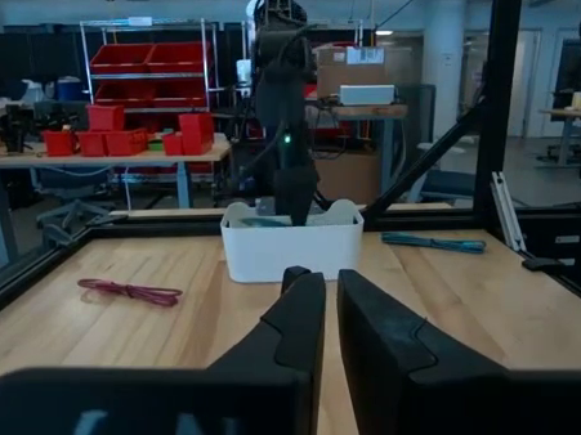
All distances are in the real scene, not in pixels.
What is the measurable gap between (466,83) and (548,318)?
197.60 inches

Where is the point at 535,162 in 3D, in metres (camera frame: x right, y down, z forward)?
(3.019, -0.675, 5.054)

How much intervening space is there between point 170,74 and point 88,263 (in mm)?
3746

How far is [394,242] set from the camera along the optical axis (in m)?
0.710

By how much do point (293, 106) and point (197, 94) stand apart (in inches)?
152.19

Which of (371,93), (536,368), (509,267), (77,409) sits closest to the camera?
(77,409)

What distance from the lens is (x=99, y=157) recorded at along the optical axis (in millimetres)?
2355

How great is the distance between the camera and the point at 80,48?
4.202 m

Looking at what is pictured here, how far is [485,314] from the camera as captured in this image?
0.480 metres

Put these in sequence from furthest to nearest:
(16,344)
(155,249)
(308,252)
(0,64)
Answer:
(0,64)
(155,249)
(308,252)
(16,344)

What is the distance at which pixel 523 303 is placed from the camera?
0.504m

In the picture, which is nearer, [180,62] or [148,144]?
[148,144]

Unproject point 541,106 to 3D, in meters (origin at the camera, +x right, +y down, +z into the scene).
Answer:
(3.088, -1.370, 5.034)

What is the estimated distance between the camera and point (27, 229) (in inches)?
128.87

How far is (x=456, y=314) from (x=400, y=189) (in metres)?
0.316

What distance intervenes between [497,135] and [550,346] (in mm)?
426

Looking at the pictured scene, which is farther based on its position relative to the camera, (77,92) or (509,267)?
(77,92)

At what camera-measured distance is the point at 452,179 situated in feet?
8.632

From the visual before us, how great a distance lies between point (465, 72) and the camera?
15.852ft

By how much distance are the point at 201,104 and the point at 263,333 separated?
415.5 centimetres

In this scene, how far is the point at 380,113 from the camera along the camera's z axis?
2.398 m

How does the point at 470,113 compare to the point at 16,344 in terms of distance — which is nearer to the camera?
the point at 16,344

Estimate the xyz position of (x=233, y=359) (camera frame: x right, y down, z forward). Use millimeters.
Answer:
(-8, 21, 62)
